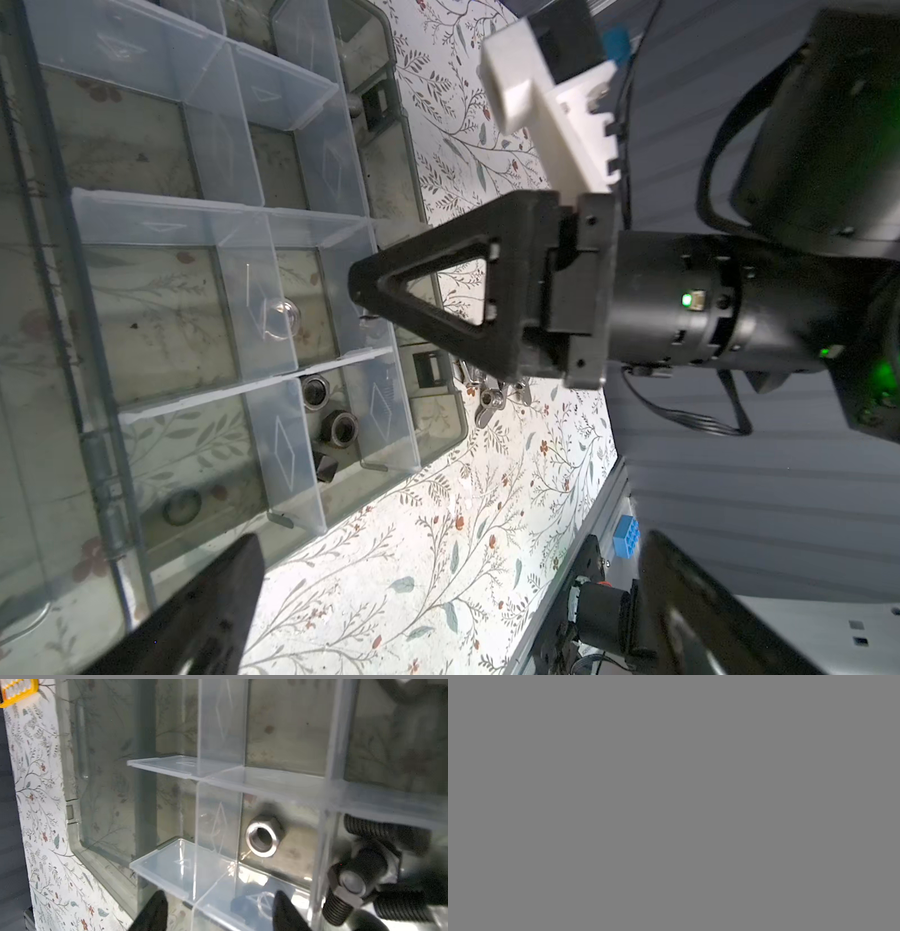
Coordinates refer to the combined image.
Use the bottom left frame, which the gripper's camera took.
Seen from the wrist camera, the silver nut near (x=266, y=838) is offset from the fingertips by 0.034 metres to the right.
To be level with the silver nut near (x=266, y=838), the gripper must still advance 0.063 metres.
